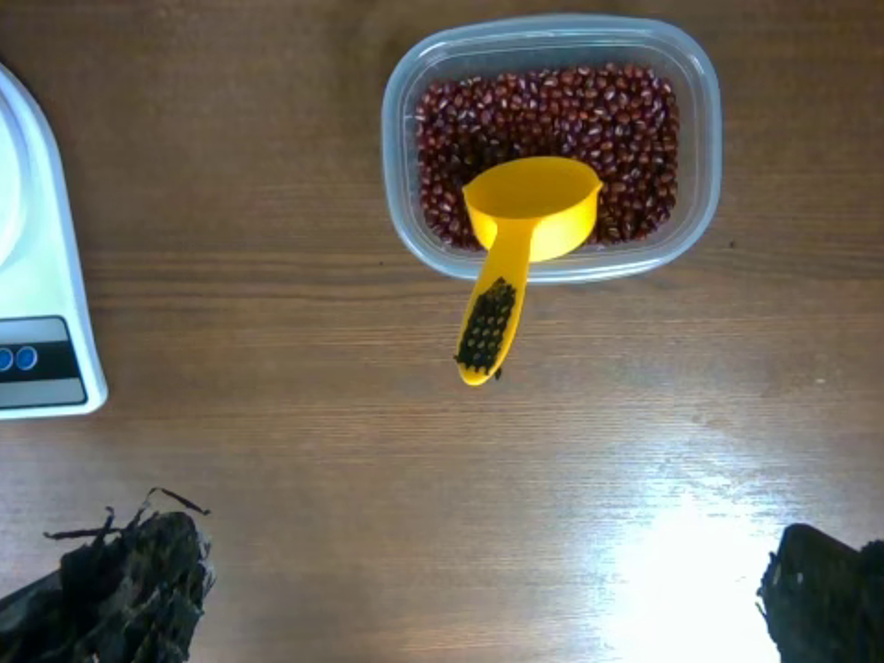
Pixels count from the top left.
> In this wrist-cam shot, is the bowl at pixel 560,39 right of the fingers? Return JSON.
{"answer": true}
> How far must the fingertips go to be at the scale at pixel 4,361 (cm)? Round it. Return JSON.
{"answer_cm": 38}
> Is the yellow scoop at pixel 531,199 left or right of the robot hand? Return JSON.
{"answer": "right"}
> How far forward is the yellow scoop at pixel 531,199, measured from the fingertips along where the gripper points (cm)? Round it. Return JSON.
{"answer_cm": 21}
